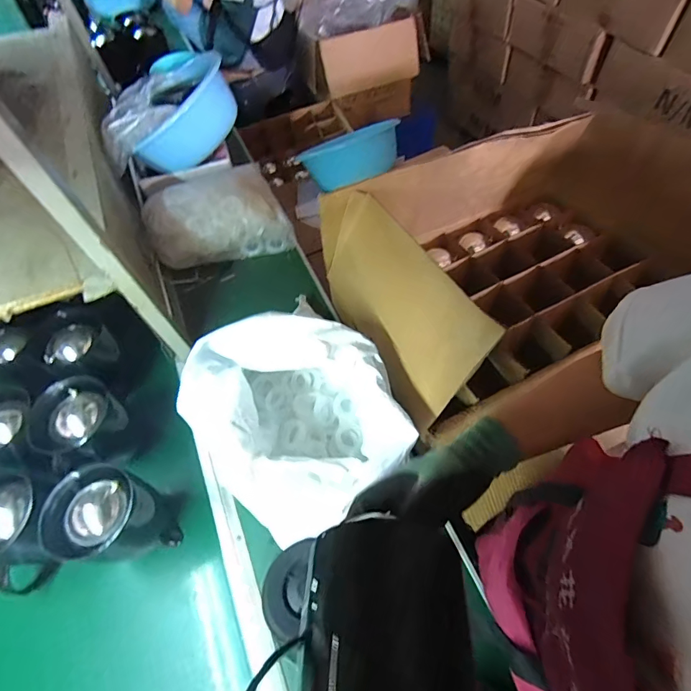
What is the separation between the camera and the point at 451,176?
2.767 ft

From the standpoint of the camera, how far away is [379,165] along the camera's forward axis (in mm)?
1294

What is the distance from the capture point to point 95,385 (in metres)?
0.75

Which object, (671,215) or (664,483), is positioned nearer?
(664,483)

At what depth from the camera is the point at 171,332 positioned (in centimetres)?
82.1

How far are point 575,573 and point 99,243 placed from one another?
0.69 meters

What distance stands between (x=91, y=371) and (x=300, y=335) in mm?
434

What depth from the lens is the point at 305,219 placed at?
4.340 feet

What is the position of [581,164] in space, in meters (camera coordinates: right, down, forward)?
(0.523, -0.402, 0.867)

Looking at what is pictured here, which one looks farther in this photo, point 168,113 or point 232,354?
point 168,113

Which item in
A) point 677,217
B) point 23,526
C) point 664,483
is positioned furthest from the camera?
point 677,217

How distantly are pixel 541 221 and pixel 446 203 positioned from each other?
28.3 centimetres

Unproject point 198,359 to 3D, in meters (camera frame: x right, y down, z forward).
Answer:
(-0.257, 0.022, 0.729)

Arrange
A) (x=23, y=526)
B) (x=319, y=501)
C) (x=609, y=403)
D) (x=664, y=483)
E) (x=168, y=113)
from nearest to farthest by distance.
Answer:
(x=664, y=483) → (x=609, y=403) → (x=319, y=501) → (x=23, y=526) → (x=168, y=113)

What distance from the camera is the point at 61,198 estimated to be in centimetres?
53.9

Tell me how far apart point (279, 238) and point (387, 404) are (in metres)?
0.62

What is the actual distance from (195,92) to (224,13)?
32.93 inches

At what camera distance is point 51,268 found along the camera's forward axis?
72.3 cm

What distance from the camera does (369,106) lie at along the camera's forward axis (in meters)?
1.95

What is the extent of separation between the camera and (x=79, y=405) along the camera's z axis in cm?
72.4

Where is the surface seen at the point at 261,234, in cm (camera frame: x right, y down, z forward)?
(-21.7, -29.2, 105.8)

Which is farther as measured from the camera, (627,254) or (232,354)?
(627,254)

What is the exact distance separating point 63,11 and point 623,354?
1.78m
